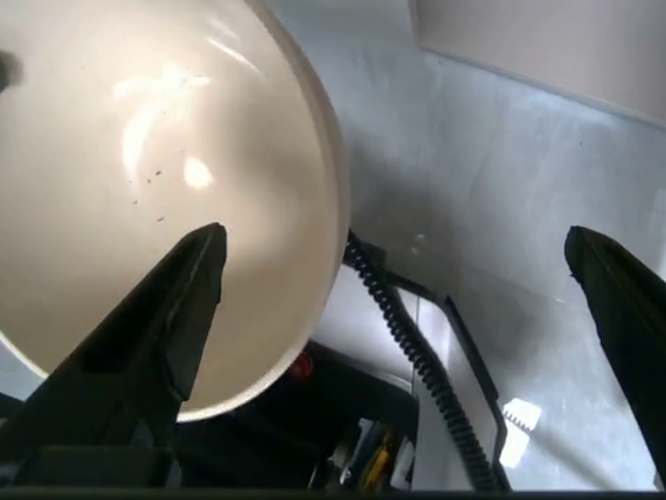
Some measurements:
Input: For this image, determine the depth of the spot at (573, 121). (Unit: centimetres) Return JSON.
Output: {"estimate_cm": 57.2}
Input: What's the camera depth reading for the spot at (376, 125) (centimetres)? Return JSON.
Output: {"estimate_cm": 66.1}
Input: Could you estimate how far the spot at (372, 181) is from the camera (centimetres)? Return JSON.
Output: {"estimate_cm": 67.5}
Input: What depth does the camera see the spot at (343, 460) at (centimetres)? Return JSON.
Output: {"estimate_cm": 48.0}
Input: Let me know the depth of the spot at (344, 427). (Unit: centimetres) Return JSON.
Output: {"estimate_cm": 48.8}
